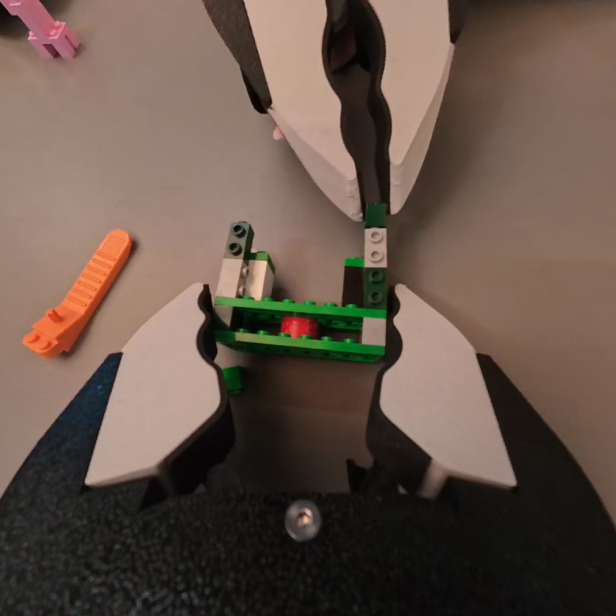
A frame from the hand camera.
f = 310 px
Work out whether the orange brick separator near (x=79, y=294) or the green lego build near (x=300, y=327) is the more distant one.
A: the green lego build B: the orange brick separator
-> B
Work out whether the point at (x=397, y=276) or the point at (x=224, y=444) is the more distant one.
A: the point at (x=224, y=444) B: the point at (x=397, y=276)
-> B
Work out whether the point at (x=238, y=412) or the point at (x=344, y=238) is the more distant one.
A: the point at (x=344, y=238) B: the point at (x=238, y=412)
-> A
Work out whether the point at (x=552, y=359) or the point at (x=266, y=62) is the more distant one.
A: the point at (x=552, y=359) B: the point at (x=266, y=62)
-> A
Camera-to-point at (x=516, y=276) range?
A: 14 centimetres B: 23 centimetres C: 38 centimetres
-> A
